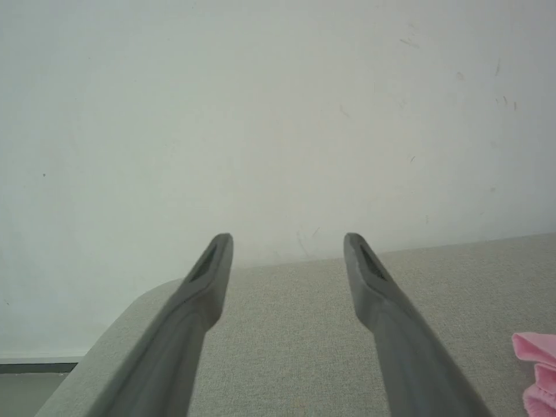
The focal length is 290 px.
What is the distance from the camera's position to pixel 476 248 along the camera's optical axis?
0.379m

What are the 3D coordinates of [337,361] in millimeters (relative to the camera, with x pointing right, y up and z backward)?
(56, -146, -270)

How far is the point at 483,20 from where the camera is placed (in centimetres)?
39.3

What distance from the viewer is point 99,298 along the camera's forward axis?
27.24 inches

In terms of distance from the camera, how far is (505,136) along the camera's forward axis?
0.454 m

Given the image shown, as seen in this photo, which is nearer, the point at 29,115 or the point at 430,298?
the point at 430,298

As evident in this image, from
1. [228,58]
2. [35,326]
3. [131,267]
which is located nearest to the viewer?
[228,58]

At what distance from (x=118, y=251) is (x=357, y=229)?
493 mm

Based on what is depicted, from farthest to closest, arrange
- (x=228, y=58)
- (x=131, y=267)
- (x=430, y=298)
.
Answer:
(x=131, y=267) > (x=228, y=58) > (x=430, y=298)

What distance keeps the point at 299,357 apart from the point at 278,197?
0.293 metres

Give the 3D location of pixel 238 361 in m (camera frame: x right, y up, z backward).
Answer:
(-0.041, -0.160, -0.303)

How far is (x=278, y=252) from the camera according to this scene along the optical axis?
57.5cm

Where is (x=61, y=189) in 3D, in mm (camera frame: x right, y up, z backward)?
(-422, 37, -573)

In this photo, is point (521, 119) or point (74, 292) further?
point (74, 292)

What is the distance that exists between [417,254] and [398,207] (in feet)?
0.446

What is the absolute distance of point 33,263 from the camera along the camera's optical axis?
2.185 ft

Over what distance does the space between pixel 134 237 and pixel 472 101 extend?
0.670 meters

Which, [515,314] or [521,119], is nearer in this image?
[515,314]

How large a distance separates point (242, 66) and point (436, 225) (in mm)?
447

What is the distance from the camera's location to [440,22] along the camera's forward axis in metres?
0.398

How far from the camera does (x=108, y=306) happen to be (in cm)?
70.7

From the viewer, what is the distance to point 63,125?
1.689ft

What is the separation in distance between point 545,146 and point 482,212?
153 millimetres
